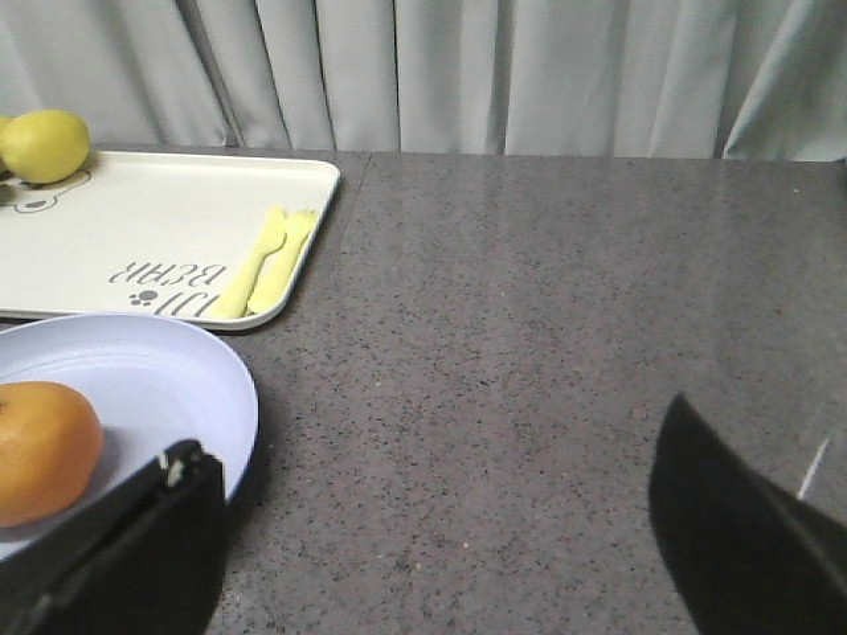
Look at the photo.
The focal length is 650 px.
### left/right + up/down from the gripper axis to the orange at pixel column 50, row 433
7.0 inches left / 3.8 inches down

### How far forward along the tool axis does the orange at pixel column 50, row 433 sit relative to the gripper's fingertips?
6.7 inches

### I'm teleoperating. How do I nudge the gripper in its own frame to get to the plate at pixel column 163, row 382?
6.4 inches left / 4.7 inches down / 10.4 inches forward

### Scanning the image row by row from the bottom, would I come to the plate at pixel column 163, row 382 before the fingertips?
no

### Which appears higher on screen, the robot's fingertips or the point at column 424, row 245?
the point at column 424, row 245

